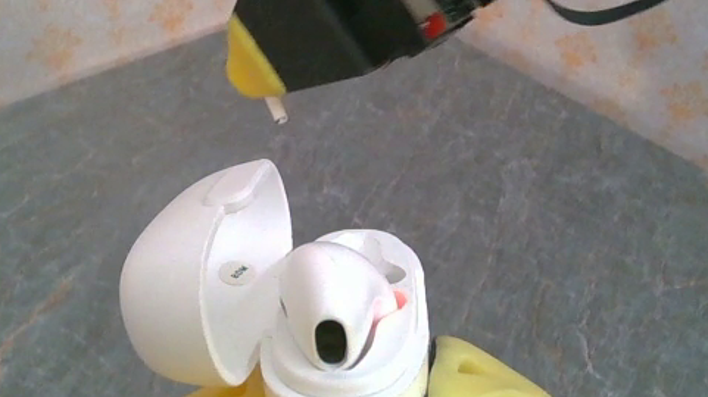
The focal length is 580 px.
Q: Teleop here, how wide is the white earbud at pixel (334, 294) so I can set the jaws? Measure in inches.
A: 0.5in.
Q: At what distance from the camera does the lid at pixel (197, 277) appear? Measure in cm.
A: 6.4cm.
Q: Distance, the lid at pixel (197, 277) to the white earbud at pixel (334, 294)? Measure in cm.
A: 1.5cm.
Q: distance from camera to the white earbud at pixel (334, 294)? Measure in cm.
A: 6.5cm.
